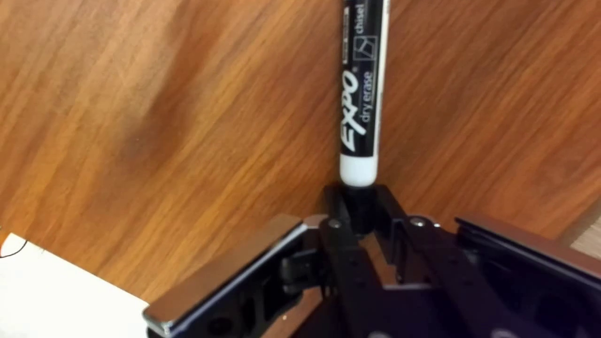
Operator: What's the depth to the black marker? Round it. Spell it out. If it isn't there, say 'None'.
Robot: Six inches
